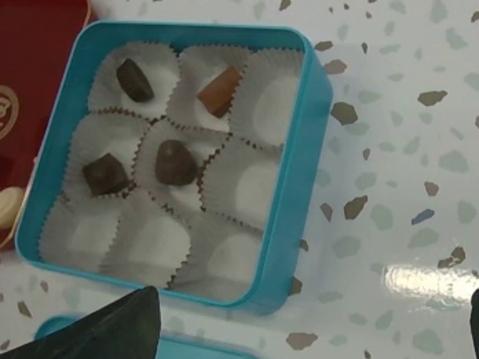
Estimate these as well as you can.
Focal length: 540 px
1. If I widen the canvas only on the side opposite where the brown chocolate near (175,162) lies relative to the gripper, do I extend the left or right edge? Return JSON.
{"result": "right"}
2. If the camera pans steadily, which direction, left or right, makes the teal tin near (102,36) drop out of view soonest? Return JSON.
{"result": "right"}
